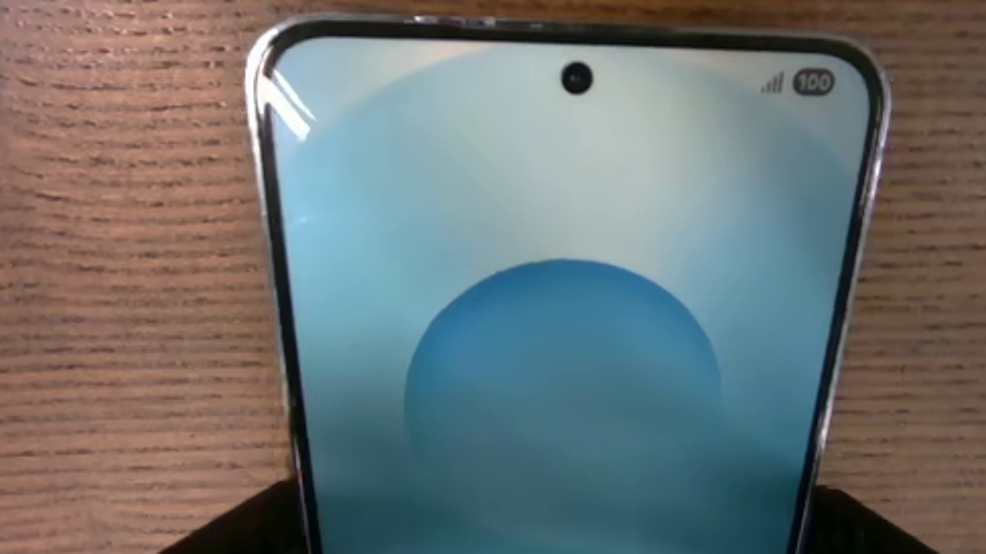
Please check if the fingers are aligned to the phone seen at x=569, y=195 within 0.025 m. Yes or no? no
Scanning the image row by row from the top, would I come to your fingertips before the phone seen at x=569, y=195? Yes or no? no
